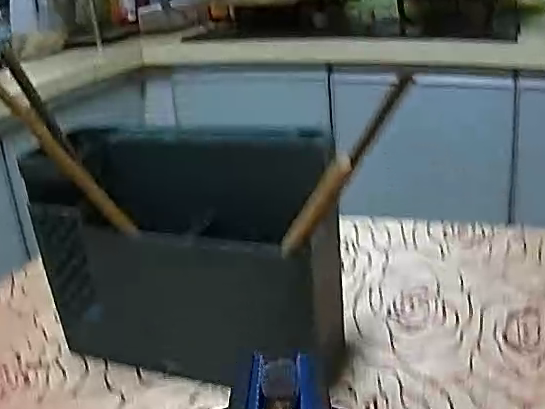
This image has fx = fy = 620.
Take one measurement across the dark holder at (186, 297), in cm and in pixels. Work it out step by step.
Actual size ≈ 17.2 cm
Opposite edges: (175, 129), (188, 376)
Size in the image = √((188 - 175)² + (376 - 129)²) = 247 px
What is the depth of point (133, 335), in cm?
42.9
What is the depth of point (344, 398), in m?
0.40
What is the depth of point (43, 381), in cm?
43.2
